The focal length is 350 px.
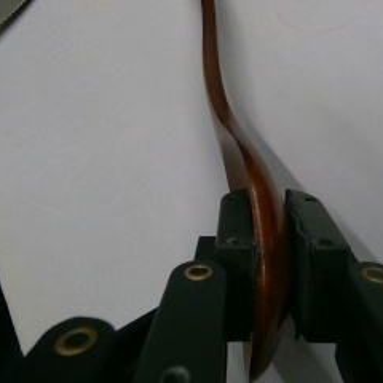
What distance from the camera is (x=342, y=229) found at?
4.13 inches

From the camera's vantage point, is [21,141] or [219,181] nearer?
[219,181]

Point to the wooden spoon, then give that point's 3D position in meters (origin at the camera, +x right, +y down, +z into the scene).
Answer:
(235, 134), at (0.013, -0.016, 0.099)

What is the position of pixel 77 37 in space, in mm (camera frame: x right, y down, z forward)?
(-55, -75, 176)

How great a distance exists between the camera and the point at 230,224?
79mm

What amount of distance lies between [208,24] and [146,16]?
0.121 feet

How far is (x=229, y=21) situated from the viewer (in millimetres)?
154

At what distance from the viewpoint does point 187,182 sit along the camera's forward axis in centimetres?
12.7

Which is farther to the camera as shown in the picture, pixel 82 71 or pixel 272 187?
pixel 82 71

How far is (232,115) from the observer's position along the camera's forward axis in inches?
4.55

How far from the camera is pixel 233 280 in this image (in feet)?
0.232

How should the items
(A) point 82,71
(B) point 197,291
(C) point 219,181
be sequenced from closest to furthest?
(B) point 197,291 < (C) point 219,181 < (A) point 82,71

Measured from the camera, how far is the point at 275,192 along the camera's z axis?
0.280 ft

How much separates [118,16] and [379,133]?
134 millimetres

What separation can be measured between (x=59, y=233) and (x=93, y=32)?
10.2cm

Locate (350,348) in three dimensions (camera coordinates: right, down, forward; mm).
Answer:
(30, 30, 62)

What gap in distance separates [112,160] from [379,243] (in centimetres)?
10.1

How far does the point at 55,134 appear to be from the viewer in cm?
15.4
